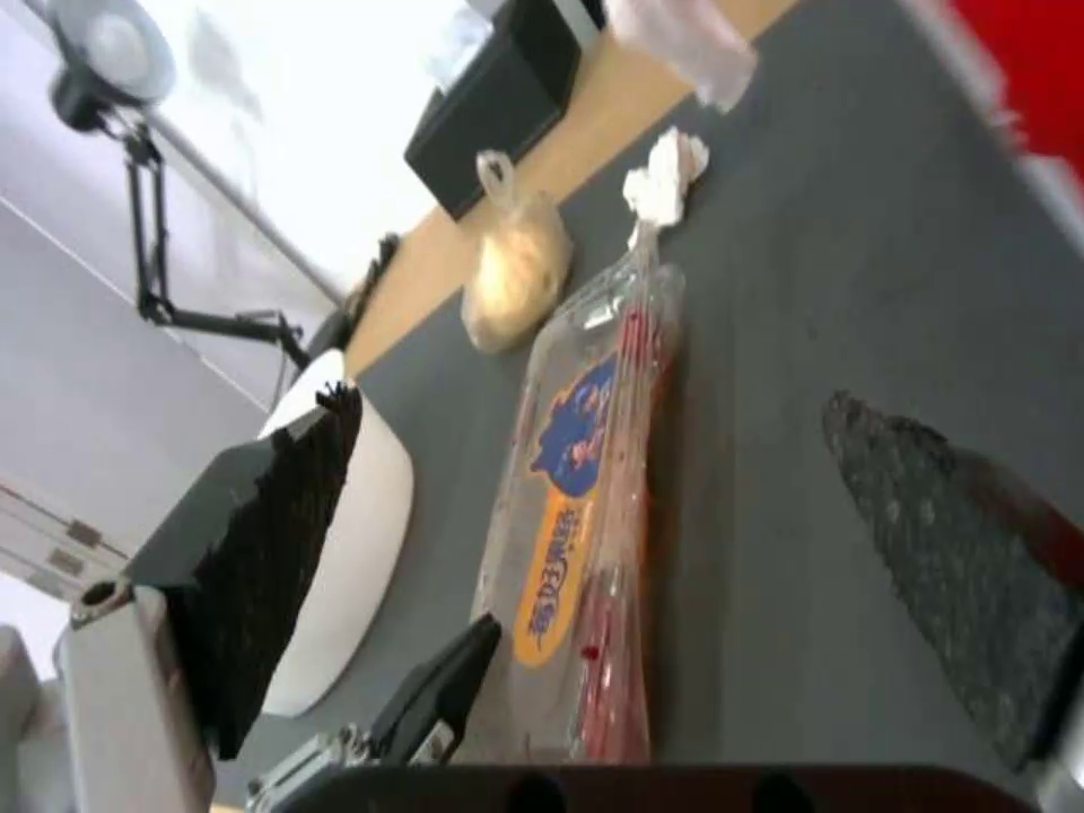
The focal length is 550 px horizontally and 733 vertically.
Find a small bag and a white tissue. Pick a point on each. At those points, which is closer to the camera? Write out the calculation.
Small bag: pixel (525, 255), depth ~ 40.1 cm
White tissue: pixel (656, 188), depth ~ 34.2 cm
Depths: 34.2 < 40.1
Closer: white tissue
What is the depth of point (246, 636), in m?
0.078
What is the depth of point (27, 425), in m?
1.059
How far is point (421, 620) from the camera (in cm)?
35.0
